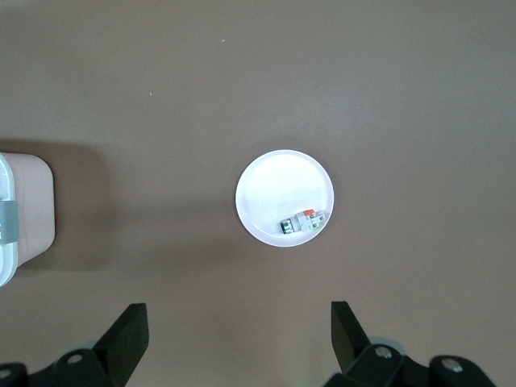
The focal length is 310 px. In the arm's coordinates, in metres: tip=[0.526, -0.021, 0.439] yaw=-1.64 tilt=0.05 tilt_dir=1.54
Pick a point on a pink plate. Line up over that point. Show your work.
Pink plate: at (271, 181)
Spot straight below the gripper: (264, 198)
Offset right in the image ≈ 0.015 m
Offset up in the image ≈ 0.034 m
Image right, in the arm's axes = (cos(yaw), sin(yaw)) = (cos(-1.64), sin(-1.64)) = (-0.069, -0.998)
Image up, in the arm's axes = (-sin(yaw), cos(yaw)) = (0.998, -0.069)
Move = offset right × image right + offset up × image up = 0.015 × (-0.069, -0.998) + 0.034 × (0.998, -0.069) = (0.033, -0.017) m
Goal = tip + move = (0.526, -0.021) + (0.033, -0.017) = (0.559, -0.038) m
Distance to move = √(0.033² + (-0.017)²) = 0.037 m
Lined up before the move (within 0.02 m)? 0.037 ≥ 0.02, so no
